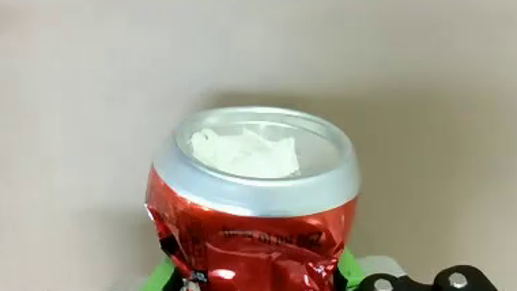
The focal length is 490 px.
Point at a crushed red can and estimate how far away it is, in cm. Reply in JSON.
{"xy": [255, 184], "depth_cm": 11.0}
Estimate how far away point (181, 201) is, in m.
0.112
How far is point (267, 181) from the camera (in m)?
0.110
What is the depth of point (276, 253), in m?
0.112
